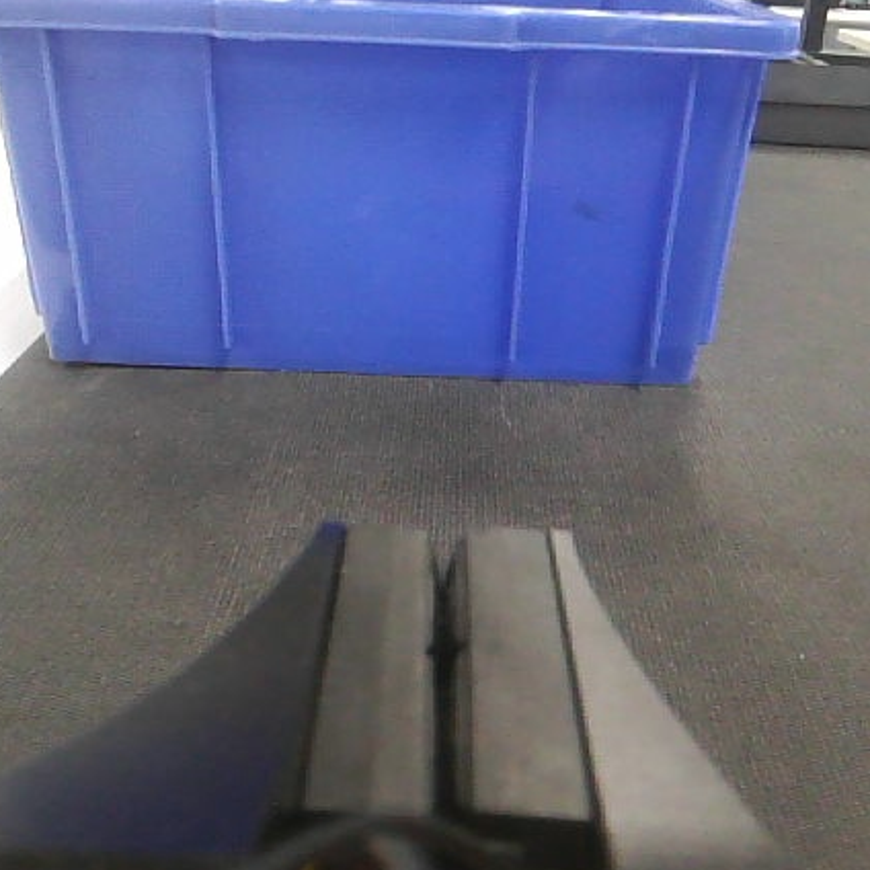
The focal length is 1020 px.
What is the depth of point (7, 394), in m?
0.462
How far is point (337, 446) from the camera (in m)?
0.425
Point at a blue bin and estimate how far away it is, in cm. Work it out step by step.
Location: (360, 159)
Edges: (9, 147), (741, 174)
Span in pixels = sqrt((741 - 9)^2 + (174 - 147)^2) = 732 px
Real span ≈ 32.0 cm
Depth = focal length * real span / span in pixels = 1020 * 32.0 / 732 = 44.6 cm
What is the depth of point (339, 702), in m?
0.081
